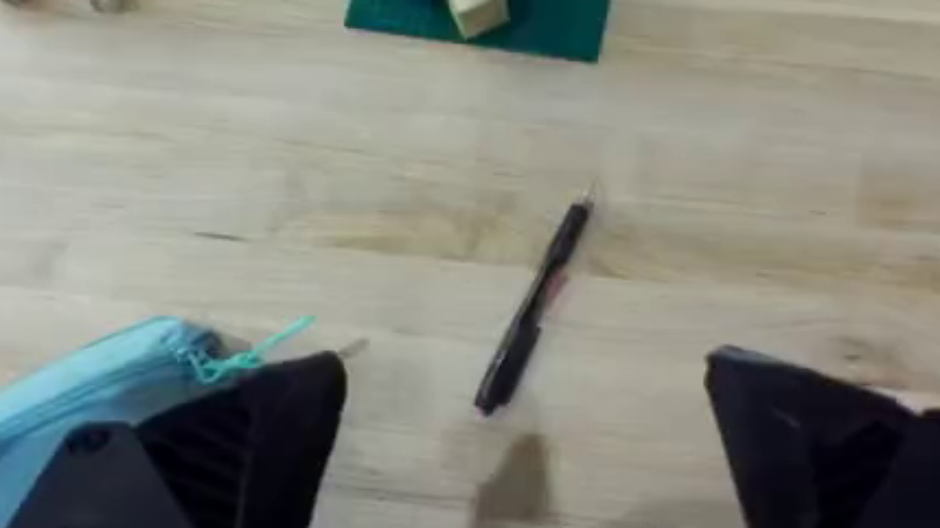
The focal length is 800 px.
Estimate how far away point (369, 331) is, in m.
0.449
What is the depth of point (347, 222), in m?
0.468
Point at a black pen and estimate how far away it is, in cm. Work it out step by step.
Location: (518, 342)
Edges: (486, 412), (583, 196)
Span in pixels = sqrt((583 - 486)**2 + (412 - 196)**2) = 237 px
Real span ~ 13.3 cm
Distance = focal length * real span / span in pixels = 800 * 13.3 / 237 = 44.9 cm
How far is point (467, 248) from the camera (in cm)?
45.9
